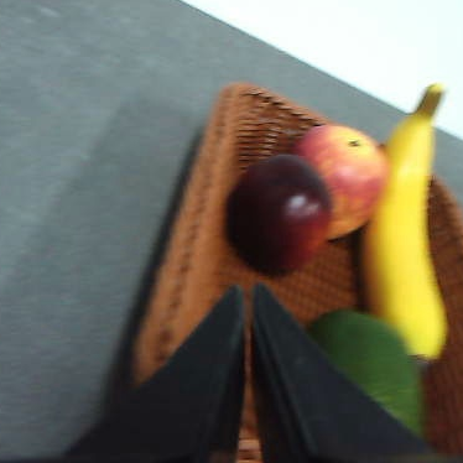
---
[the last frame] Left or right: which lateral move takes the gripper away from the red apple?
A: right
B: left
B

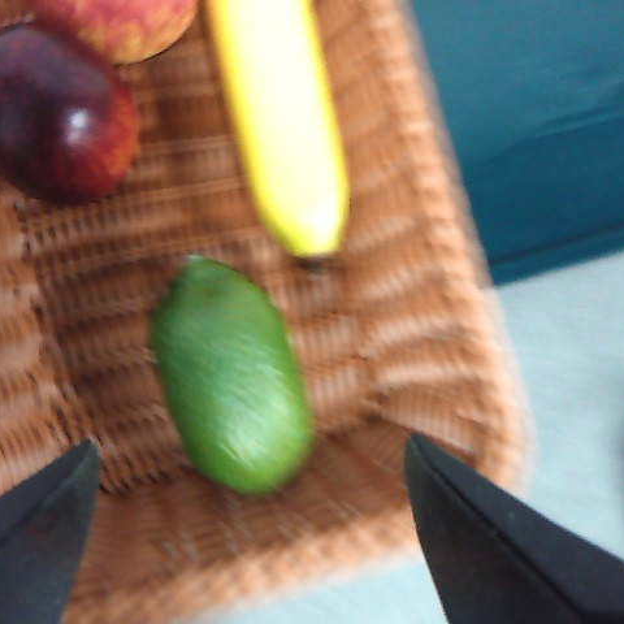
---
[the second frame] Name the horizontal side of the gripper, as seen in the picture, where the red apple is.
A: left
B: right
A

